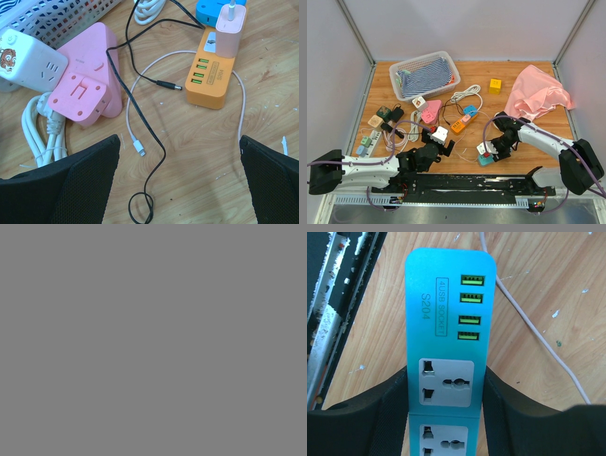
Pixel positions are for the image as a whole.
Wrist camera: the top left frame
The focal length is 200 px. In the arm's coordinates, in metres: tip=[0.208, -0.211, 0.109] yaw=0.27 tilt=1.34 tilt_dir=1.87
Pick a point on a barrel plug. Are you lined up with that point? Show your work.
Barrel plug: pixel (169, 85)
Spot straight below the gripper: (191, 167)
Offset right in the picture ≈ -0.028 m
Offset up in the picture ≈ 0.107 m
Picture right, in the arm's axes = (cos(yaw), sin(yaw)) = (cos(0.27), sin(0.27)) = (0.964, 0.267)
Picture up, in the arm's axes = (-sin(yaw), cos(yaw)) = (-0.267, 0.964)
Move = offset right × picture right + offset up × picture up = -0.028 × (0.964, 0.267) + 0.107 × (-0.267, 0.964) = (-0.056, 0.096) m
New position = tip + move = (0.208, -0.211) + (-0.056, 0.096) = (0.152, -0.115) m
Distance to move = √((-0.056)² + 0.096²) = 0.111 m
Lined up (within 0.02 m)? 0.111 ≥ 0.02, so no
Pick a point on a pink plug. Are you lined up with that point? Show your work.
Pink plug: pixel (230, 32)
Spot straight below the gripper: (191, 167)
Offset right in the picture ≈ 0.049 m
Offset up in the picture ≈ 0.120 m
Picture right, in the arm's axes = (cos(yaw), sin(yaw)) = (cos(0.27), sin(0.27)) = (0.964, 0.267)
Picture up, in the arm's axes = (-sin(yaw), cos(yaw)) = (-0.267, 0.964)
Move = offset right × picture right + offset up × picture up = 0.049 × (0.964, 0.267) + 0.120 × (-0.267, 0.964) = (0.015, 0.129) m
New position = tip + move = (0.208, -0.211) + (0.015, 0.129) = (0.223, -0.082) m
Distance to move = √(0.015² + 0.129²) = 0.130 m
Lined up (within 0.02 m)? 0.130 ≥ 0.02, so no
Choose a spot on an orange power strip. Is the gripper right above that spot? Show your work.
Orange power strip: pixel (210, 79)
Spot straight below the gripper: (191, 167)
Offset right in the picture ≈ 0.026 m
Offset up in the picture ≈ 0.091 m
Picture right, in the arm's axes = (cos(yaw), sin(yaw)) = (cos(0.27), sin(0.27)) = (0.964, 0.267)
Picture up, in the arm's axes = (-sin(yaw), cos(yaw)) = (-0.267, 0.964)
Move = offset right × picture right + offset up × picture up = 0.026 × (0.964, 0.267) + 0.091 × (-0.267, 0.964) = (0.001, 0.095) m
New position = tip + move = (0.208, -0.211) + (0.001, 0.095) = (0.209, -0.116) m
Distance to move = √(0.001² + 0.095²) = 0.095 m
Lined up (within 0.02 m)? 0.095 ≥ 0.02, so no
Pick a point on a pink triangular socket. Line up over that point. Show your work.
Pink triangular socket: pixel (87, 84)
Spot straight below the gripper: (191, 167)
Offset right in the picture ≈ -0.121 m
Offset up in the picture ≈ 0.088 m
Picture right, in the arm's axes = (cos(yaw), sin(yaw)) = (cos(0.27), sin(0.27)) = (0.964, 0.267)
Picture up, in the arm's axes = (-sin(yaw), cos(yaw)) = (-0.267, 0.964)
Move = offset right × picture right + offset up × picture up = -0.121 × (0.964, 0.267) + 0.088 × (-0.267, 0.964) = (-0.140, 0.053) m
New position = tip + move = (0.208, -0.211) + (-0.140, 0.053) = (0.068, -0.158) m
Distance to move = √((-0.140)² + 0.053²) = 0.150 m
Lined up already (within 0.02 m)? 0.150 ≥ 0.02, so no
